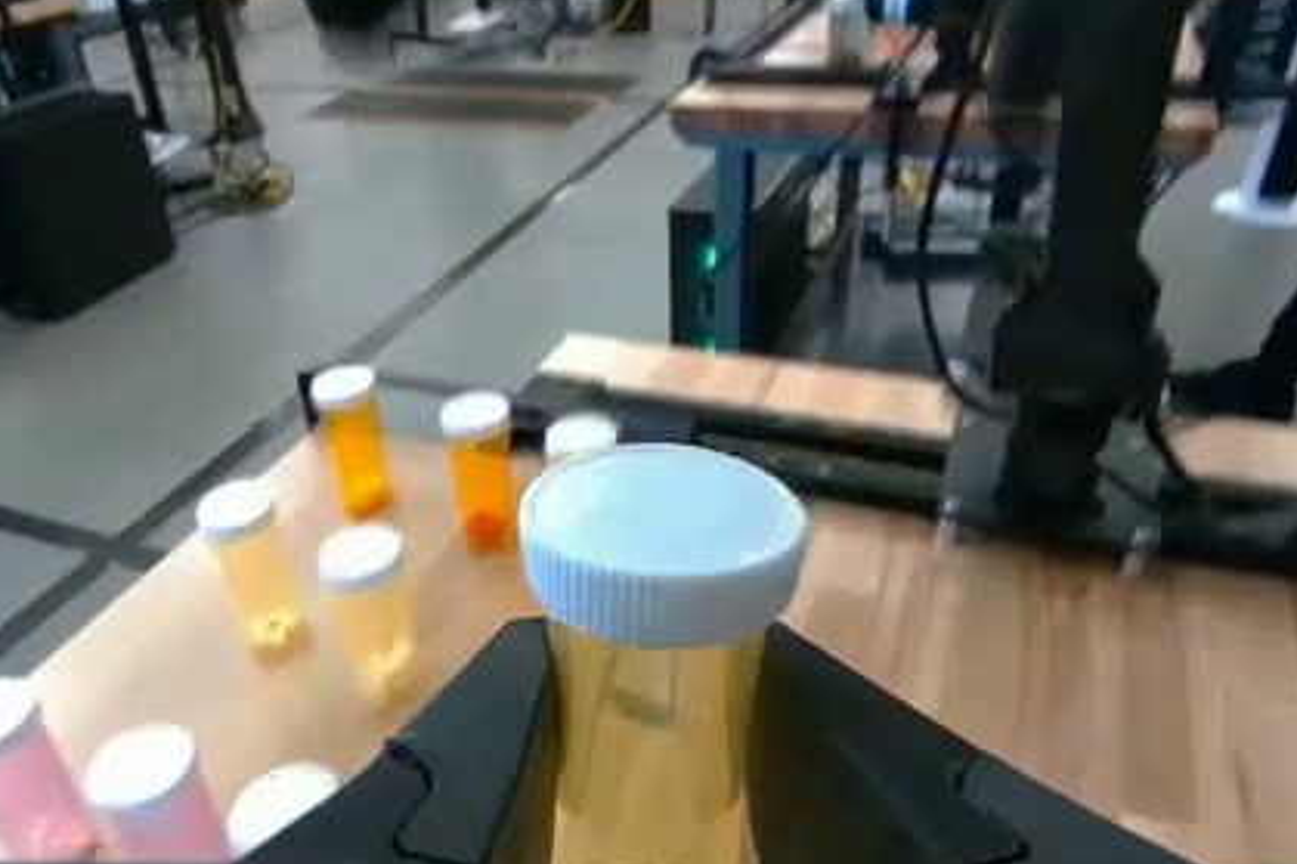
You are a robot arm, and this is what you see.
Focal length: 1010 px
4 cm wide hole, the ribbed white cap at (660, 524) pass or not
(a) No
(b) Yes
(b)

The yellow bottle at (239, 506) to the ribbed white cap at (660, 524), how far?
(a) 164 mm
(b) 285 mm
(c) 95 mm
(b)

